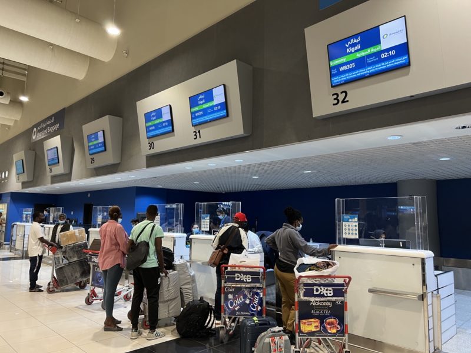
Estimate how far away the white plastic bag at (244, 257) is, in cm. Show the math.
Opposite edges: (229, 258), (260, 259)
Real span ≈ 38.8 cm
Span in pixels = √((260 − 229)² + (259 − 258)²) = 31 px
Focal length ≈ 340 px
Depth = focal length × real span ÷ span in pixels = 340 × 38.8 ÷ 31 = 425.5 cm
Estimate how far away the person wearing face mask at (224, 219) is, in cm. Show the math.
Opposite edges: (219, 207), (223, 226)
Real span ≈ 34.0 cm
Span in pixels = √((223 − 219)² + (226 − 207)²) = 19 px
Depth = focal length × real span ÷ span in pixels = 340 × 34.0 ÷ 19 = 608.4 cm
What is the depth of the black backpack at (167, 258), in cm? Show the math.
Opposite edges: (167, 247), (170, 270)
Real span ≈ 32.8 cm
Span in pixels = √((170 − 167)² + (270 − 247)²) = 23 px
Depth = focal length × real span ÷ span in pixels = 340 × 32.8 ÷ 23 = 484.9 cm
